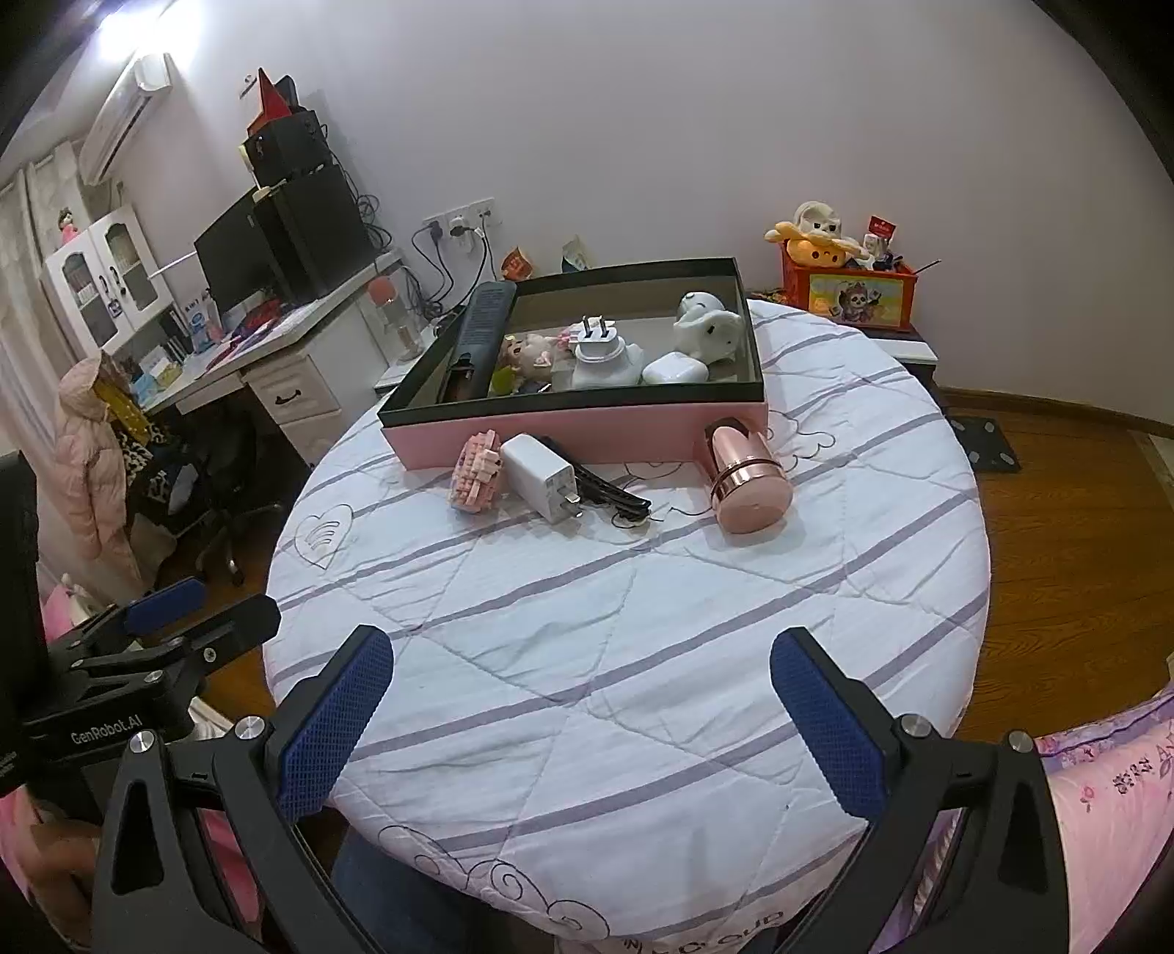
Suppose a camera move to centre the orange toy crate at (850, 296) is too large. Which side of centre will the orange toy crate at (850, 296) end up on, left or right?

left

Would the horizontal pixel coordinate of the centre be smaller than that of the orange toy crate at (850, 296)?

yes

